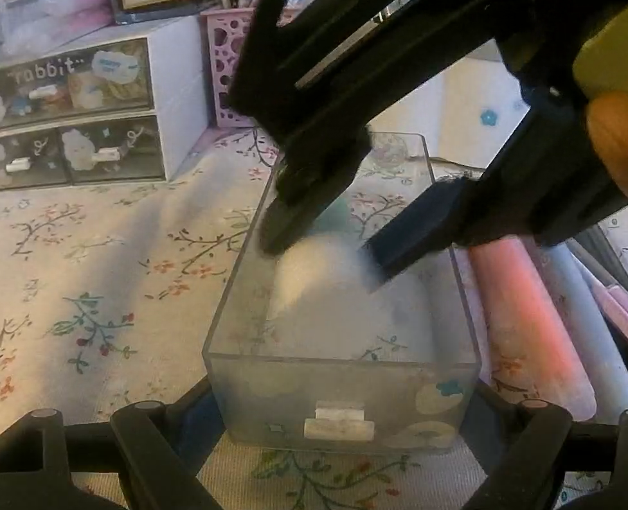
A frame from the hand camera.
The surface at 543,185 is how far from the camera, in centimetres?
12.0 cm.

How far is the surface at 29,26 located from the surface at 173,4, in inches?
4.3 in.

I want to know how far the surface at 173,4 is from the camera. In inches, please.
12.0 in.

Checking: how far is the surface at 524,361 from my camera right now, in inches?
6.4 in.

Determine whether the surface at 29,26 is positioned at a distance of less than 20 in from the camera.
Yep.

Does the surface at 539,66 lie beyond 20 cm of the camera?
Nope.

